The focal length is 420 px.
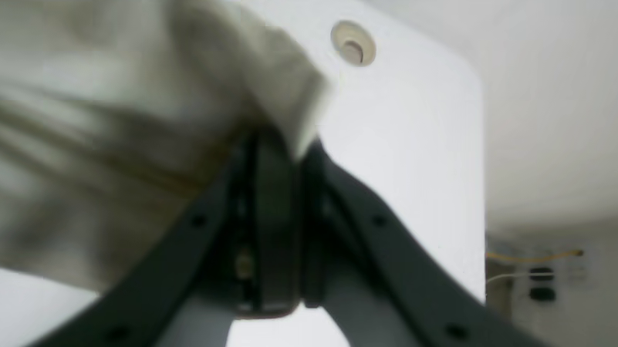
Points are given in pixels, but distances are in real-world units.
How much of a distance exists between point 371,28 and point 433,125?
15.3cm

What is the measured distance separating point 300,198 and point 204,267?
3.1 centimetres

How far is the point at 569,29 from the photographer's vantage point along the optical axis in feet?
2.029

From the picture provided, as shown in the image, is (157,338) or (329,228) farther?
(329,228)

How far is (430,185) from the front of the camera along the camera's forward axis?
53.5cm

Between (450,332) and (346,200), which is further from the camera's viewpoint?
(346,200)

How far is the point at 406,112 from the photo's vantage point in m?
0.550

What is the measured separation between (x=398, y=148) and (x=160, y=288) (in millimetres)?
481

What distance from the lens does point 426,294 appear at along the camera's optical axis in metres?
0.066

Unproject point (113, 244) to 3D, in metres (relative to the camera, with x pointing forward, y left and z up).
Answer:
(0.131, 0.062, -0.023)

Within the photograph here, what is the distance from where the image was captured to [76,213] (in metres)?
0.130

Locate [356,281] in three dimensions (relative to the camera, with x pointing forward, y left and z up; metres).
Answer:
(0.081, -0.009, -0.021)

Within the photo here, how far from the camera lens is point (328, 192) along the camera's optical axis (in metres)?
0.096

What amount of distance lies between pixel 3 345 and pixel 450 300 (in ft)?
1.131

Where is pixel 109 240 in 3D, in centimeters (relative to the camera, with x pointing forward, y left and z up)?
(13.1, 6.3, -2.1)

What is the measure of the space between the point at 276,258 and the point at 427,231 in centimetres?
44.3

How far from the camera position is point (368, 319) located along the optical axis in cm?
7.7

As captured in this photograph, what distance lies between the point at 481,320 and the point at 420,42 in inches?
23.66

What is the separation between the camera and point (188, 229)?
3.23 inches

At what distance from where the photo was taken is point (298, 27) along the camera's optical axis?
506 millimetres
